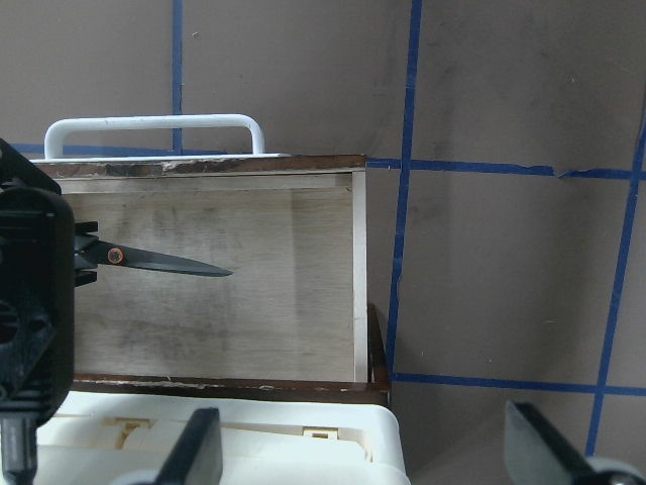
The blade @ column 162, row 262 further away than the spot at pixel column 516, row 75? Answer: no
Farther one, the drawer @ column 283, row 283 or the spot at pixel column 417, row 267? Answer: the spot at pixel column 417, row 267
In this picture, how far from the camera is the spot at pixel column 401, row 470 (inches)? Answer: 10.4 in
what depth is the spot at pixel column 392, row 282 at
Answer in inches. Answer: 20.2 in
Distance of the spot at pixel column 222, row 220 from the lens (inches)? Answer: 15.4 in
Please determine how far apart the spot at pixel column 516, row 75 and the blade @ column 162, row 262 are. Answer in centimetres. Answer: 38.4 cm
